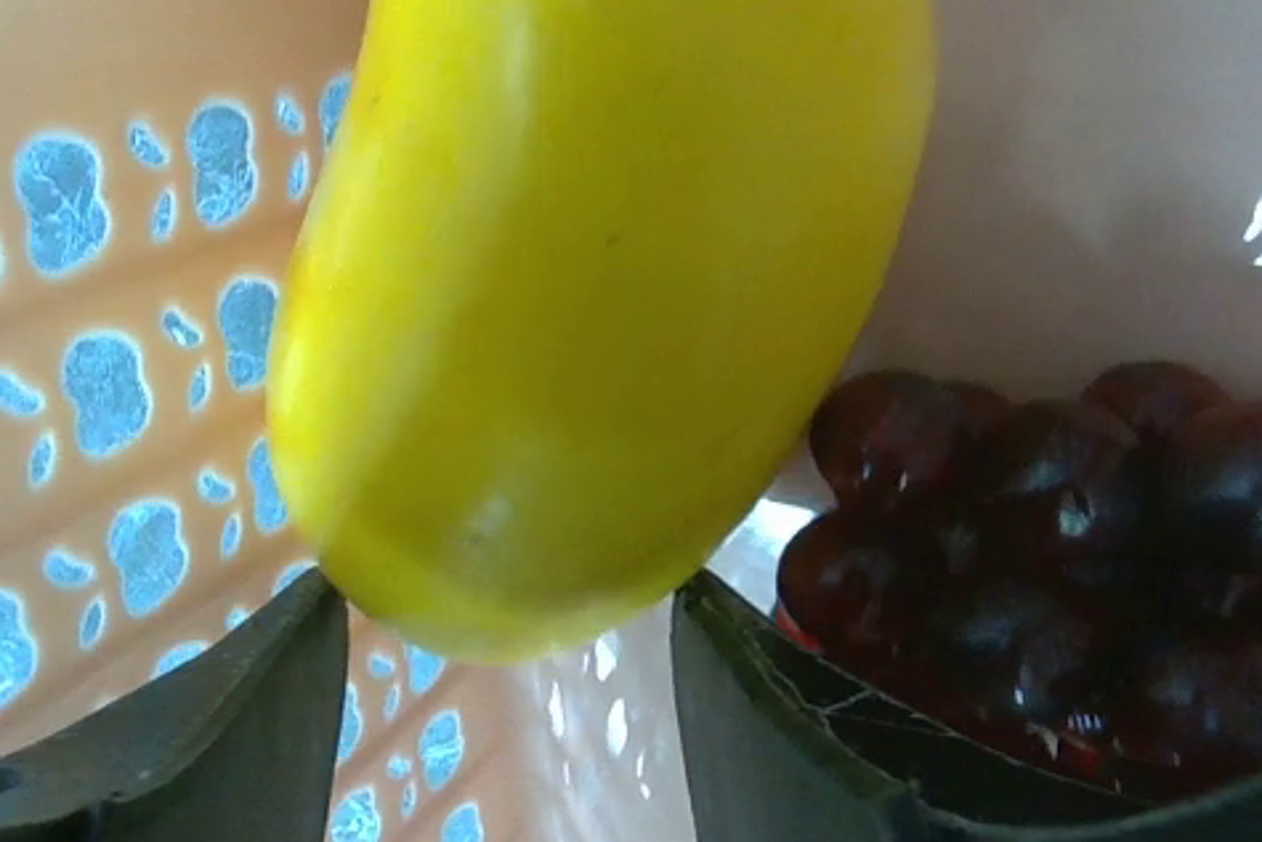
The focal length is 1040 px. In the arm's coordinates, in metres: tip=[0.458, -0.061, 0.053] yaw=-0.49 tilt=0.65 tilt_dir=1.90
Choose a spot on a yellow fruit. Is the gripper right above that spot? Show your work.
Yellow fruit: at (607, 213)
Where the gripper would land: (507, 580)
Gap right in the picture ≈ 0.020 m
Gap up in the picture ≈ 0.057 m
Picture right, in the arm's axes = (cos(yaw), sin(yaw)) = (cos(-0.49), sin(-0.49)) = (0.882, -0.471)
Picture up, in the arm's axes = (-sin(yaw), cos(yaw)) = (0.471, 0.882)
Move = gap right * picture right + gap up * picture up = 0.020 * (0.882, -0.471) + 0.057 * (0.471, 0.882) = (0.044, 0.041) m
Goal = tip + move = (0.458, -0.061) + (0.044, 0.041) = (0.502, -0.020) m
Distance to move = sqrt(0.044^2 + 0.041^2) = 0.060 m
Lined up (within 0.02 m)? 0.060 >= 0.02, so no
